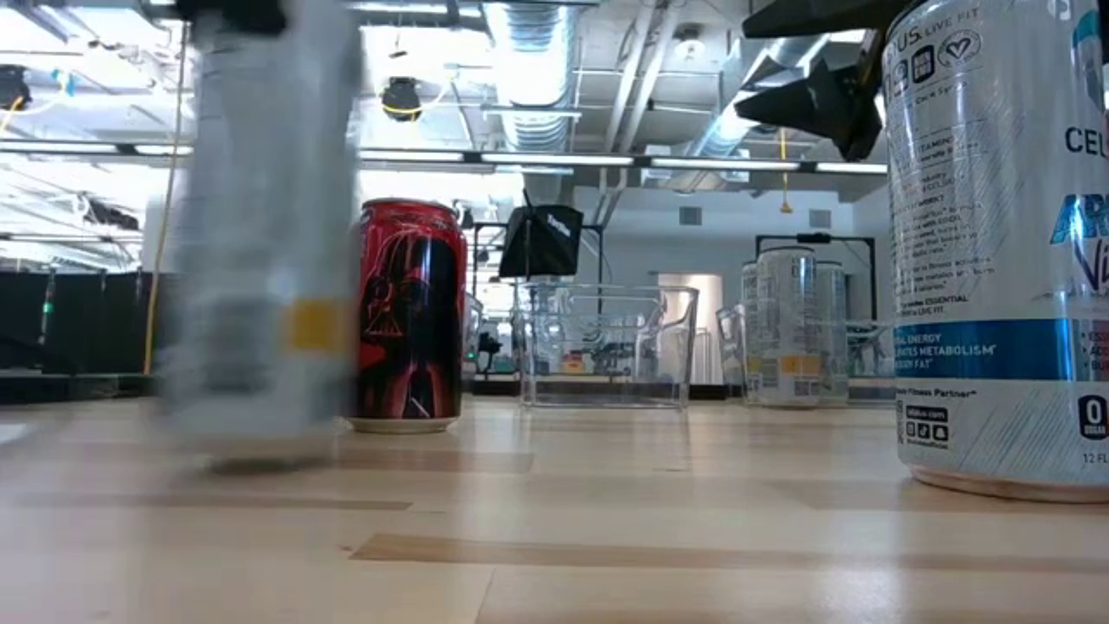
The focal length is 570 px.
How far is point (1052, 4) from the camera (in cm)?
30.9
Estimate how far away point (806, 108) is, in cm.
38.0
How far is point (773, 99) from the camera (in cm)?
38.5
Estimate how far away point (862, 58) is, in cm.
36.1
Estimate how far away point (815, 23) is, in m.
0.31
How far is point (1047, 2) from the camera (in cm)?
30.8
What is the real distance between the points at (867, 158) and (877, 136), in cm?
2.5
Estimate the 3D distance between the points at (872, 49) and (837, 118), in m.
0.04
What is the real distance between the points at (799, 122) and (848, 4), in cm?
9.1
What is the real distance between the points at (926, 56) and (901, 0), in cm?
3.5
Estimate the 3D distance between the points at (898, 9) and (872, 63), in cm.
4.0
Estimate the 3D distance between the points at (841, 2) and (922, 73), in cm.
8.2
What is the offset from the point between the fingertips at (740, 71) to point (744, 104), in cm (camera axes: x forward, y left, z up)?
2.9, -1.2, -1.0
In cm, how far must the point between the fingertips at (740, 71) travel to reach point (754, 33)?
3.5
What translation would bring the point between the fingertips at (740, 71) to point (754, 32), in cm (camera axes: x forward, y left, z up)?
-3.6, 0.4, 0.8
